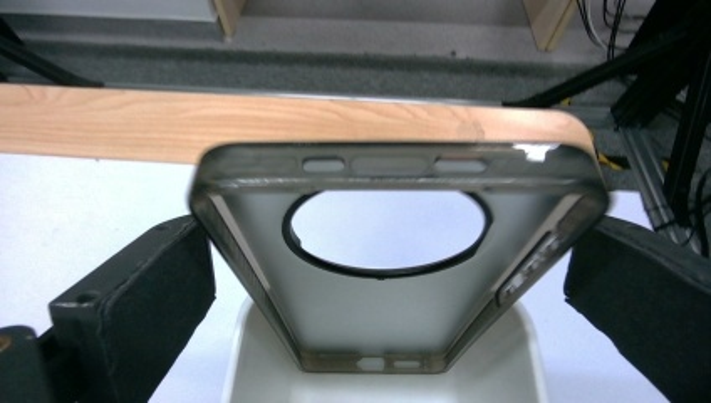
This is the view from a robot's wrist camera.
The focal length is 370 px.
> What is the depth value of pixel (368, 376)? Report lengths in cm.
19.2 centimetres
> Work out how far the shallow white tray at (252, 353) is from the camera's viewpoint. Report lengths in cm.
12.2 centimetres
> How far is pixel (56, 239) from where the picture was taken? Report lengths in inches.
9.5 inches
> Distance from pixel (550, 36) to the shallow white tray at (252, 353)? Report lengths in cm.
149.0 centimetres
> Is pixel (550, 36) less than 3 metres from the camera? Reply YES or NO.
YES
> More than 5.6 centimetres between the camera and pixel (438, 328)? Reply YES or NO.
YES
